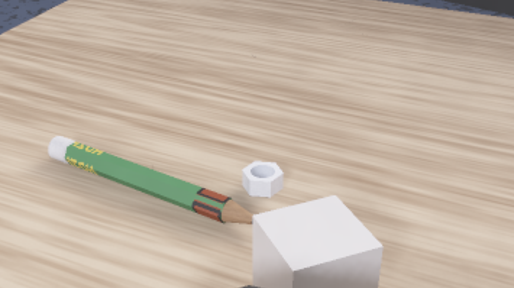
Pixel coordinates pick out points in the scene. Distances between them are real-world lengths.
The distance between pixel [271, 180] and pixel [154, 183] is 4 cm.
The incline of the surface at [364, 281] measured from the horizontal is 90°.
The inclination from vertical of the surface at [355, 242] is 90°.
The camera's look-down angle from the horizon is 30°.
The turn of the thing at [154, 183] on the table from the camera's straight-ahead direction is 58°.
